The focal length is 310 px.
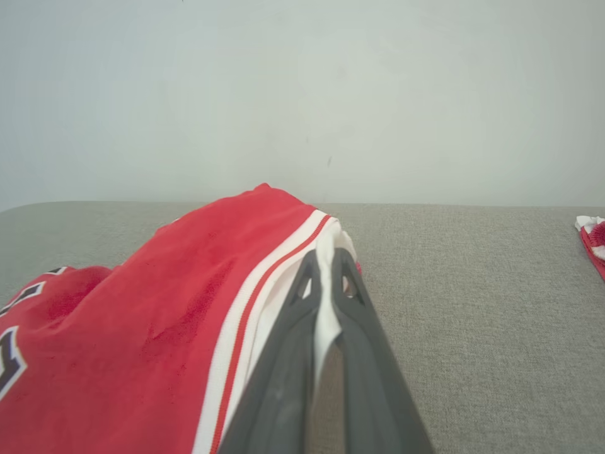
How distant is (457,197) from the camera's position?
47.3cm

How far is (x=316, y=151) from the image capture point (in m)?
0.51

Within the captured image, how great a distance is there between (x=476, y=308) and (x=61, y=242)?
18.00 inches

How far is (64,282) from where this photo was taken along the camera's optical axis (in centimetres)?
17.7

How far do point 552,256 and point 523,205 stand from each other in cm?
25.4

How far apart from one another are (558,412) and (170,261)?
0.23 meters

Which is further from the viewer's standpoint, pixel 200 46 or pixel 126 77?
pixel 126 77

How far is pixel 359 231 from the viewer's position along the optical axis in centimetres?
31.6

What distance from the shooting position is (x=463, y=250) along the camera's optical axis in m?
0.26

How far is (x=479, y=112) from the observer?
0.41 meters

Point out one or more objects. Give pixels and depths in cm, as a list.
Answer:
- garment (174, 303): 16.6 cm

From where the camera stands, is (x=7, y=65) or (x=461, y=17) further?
(x=7, y=65)

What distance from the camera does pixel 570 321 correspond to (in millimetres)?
179

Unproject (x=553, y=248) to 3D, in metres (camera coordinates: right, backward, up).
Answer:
(0.221, -0.244, -0.018)

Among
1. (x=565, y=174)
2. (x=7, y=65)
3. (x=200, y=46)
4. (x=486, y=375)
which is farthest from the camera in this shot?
(x=7, y=65)

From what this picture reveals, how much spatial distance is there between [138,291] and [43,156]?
2.380 ft

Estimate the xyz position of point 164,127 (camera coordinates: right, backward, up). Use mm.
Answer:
(-239, -575, 173)

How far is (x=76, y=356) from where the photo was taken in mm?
140
